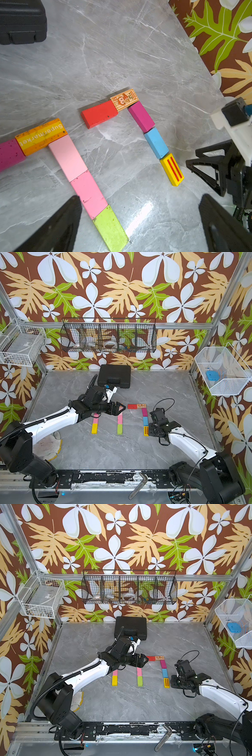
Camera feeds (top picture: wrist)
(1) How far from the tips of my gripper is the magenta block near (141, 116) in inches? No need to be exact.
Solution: 9
